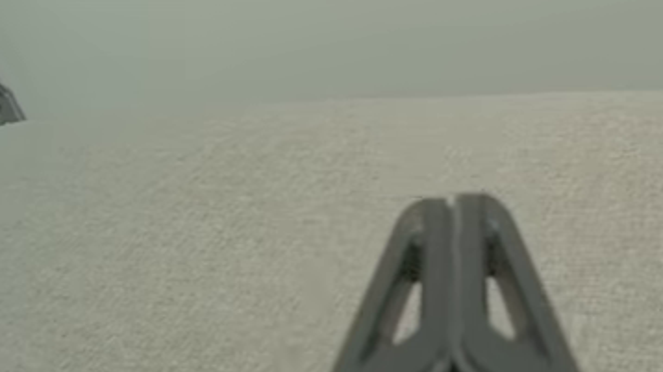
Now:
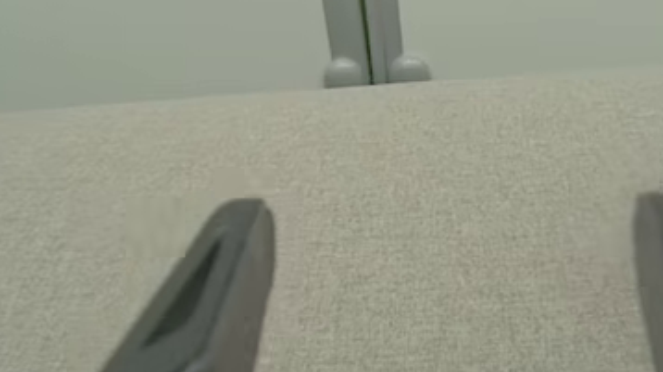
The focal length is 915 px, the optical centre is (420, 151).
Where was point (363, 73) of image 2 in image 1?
out of view
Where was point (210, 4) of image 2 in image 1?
out of view
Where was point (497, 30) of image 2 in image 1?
out of view
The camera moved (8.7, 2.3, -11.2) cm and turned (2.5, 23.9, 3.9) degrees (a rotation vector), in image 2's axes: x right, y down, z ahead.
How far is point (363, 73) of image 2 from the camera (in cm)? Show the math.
In image 1: out of view, so can't triangulate
Depth ≈ 92.9 cm
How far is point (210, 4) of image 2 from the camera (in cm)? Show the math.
In image 1: out of view, so can't triangulate
Depth ≈ 89.1 cm
